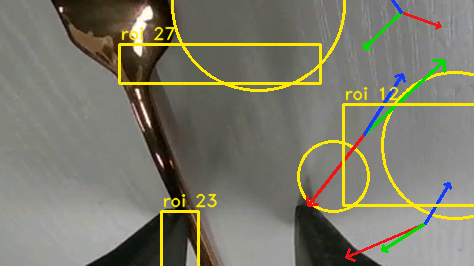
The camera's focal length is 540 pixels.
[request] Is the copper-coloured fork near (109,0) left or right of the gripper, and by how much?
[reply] 0.9 in left
